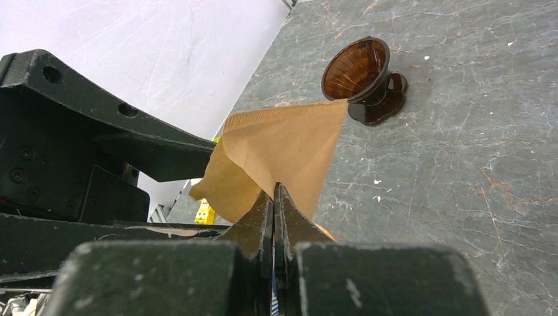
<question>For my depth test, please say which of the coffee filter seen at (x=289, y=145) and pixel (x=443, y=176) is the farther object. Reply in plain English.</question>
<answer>Pixel (x=443, y=176) lies farther out.</answer>
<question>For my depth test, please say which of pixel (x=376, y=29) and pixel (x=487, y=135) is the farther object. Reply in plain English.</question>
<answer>Pixel (x=376, y=29) lies farther out.</answer>
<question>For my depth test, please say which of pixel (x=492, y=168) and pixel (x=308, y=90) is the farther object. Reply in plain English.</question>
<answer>Pixel (x=308, y=90) lies farther out.</answer>
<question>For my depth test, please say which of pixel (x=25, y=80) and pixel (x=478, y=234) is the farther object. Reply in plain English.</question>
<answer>Pixel (x=478, y=234) lies farther out.</answer>
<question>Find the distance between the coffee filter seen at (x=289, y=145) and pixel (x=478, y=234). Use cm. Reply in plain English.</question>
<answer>roughly 26.2 centimeters</answer>
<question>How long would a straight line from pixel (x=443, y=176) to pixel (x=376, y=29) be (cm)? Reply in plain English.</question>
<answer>Straight line: 31.6 centimeters.</answer>
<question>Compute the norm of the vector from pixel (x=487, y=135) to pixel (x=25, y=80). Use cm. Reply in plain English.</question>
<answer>It's about 40.0 centimeters.</answer>
